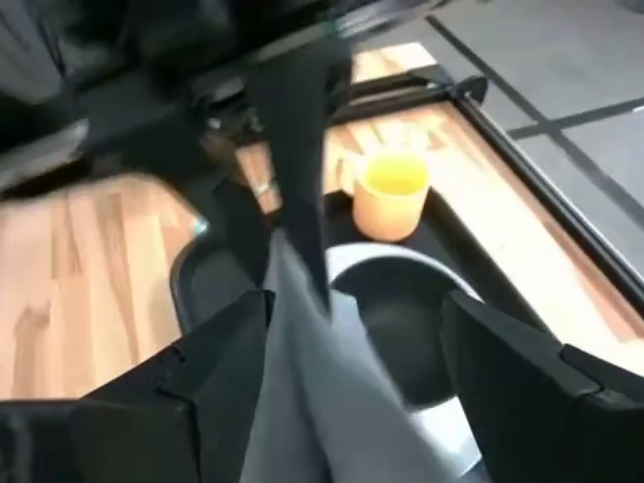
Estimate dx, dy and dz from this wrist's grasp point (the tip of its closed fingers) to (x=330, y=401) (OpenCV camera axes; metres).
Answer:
(-0.008, 0.026, 0.011)

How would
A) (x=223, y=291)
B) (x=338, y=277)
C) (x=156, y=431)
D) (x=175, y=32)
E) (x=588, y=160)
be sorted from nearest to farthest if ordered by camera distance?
(x=156, y=431) < (x=175, y=32) < (x=338, y=277) < (x=223, y=291) < (x=588, y=160)

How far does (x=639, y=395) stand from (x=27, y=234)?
657 millimetres

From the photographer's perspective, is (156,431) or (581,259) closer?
(156,431)

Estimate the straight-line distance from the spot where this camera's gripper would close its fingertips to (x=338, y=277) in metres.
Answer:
0.312

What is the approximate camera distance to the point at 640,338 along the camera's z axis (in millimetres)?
472

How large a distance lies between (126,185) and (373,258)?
384 millimetres

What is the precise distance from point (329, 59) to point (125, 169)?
66 mm

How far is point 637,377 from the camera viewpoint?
6.6cm

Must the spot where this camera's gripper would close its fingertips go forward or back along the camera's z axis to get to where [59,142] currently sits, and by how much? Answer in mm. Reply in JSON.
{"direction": "forward", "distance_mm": 23}

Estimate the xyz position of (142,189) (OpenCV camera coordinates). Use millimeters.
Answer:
(-250, -72, 607)

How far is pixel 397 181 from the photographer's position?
516 mm

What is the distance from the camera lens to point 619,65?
2377 millimetres

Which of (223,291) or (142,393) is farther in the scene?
(223,291)

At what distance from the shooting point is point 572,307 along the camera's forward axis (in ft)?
1.623

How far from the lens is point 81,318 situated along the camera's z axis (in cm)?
48.6

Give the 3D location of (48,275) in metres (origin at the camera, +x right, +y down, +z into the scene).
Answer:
(-0.328, 0.041, 0.521)

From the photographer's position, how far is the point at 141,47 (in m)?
0.109

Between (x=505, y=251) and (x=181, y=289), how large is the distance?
0.391 metres

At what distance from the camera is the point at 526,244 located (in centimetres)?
54.9

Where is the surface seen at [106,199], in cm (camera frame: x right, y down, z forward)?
(-29.6, -5.8, 59.7)

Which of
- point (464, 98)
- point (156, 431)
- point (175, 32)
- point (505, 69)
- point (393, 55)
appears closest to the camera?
point (156, 431)

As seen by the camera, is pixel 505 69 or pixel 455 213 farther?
pixel 505 69

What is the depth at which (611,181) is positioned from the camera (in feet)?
6.071

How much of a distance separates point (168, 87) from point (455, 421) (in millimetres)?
402

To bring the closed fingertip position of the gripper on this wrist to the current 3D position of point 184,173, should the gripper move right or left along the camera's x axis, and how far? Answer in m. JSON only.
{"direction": "left", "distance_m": 0.048}

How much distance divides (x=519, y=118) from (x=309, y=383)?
2299 mm
